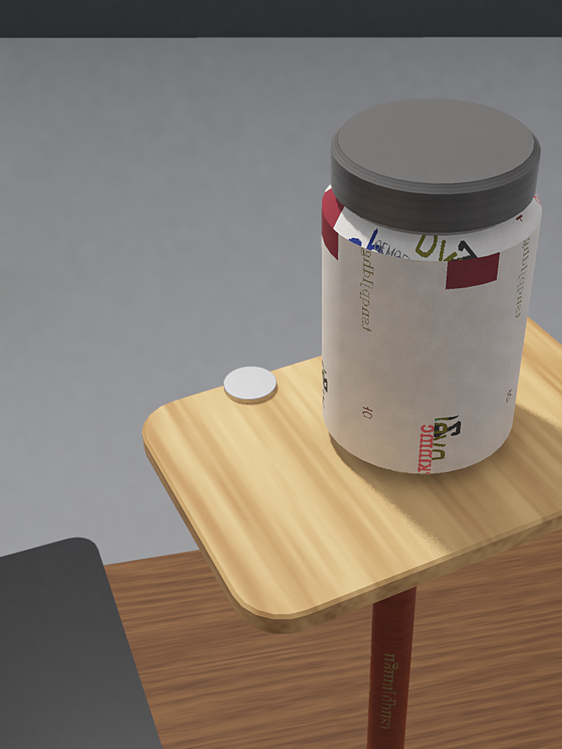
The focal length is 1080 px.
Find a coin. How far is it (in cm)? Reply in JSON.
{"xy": [249, 385], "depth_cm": 36.6}
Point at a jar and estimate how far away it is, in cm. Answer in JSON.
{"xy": [426, 281], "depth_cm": 28.2}
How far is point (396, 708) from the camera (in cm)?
42.3
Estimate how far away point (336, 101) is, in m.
3.12
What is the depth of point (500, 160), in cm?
27.8
